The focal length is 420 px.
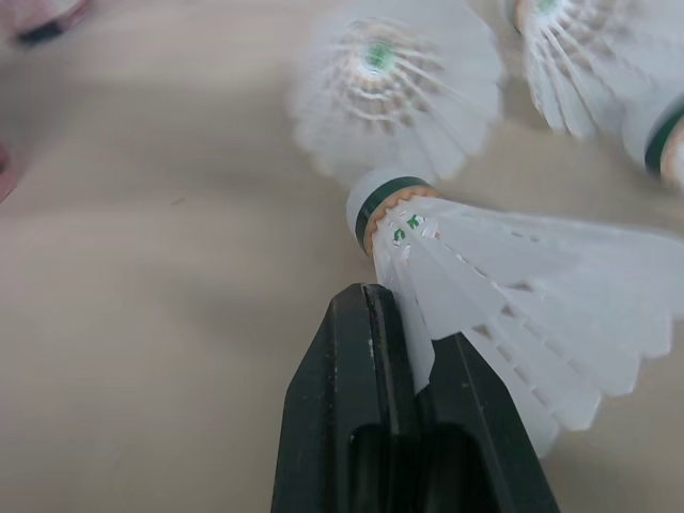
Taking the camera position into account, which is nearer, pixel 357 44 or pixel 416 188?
pixel 416 188

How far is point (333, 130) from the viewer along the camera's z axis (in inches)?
6.25

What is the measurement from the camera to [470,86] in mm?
150

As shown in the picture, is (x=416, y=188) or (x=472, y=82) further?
(x=472, y=82)

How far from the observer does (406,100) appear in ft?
0.486

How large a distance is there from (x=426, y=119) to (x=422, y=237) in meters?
0.065

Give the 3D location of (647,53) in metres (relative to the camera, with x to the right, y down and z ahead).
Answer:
(0.095, -0.064, 0.130)

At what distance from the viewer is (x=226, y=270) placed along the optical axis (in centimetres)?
13.6

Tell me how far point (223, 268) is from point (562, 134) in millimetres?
123

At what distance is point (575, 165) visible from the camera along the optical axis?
0.135m

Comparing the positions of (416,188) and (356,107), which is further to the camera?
(356,107)

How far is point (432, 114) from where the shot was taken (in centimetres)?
14.4

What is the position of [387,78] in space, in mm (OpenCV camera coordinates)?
(16, -65, 152)

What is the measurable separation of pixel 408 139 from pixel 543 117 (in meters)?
0.049

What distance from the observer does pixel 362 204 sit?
0.376 feet

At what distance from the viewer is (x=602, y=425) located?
0.292 ft

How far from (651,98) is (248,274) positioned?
0.439 ft

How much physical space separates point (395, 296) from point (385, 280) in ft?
0.037

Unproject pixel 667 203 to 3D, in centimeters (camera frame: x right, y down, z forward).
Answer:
(9.3, -1.6, 11.9)

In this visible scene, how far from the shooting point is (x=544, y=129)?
14.5 cm

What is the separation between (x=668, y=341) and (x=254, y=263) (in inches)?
4.28
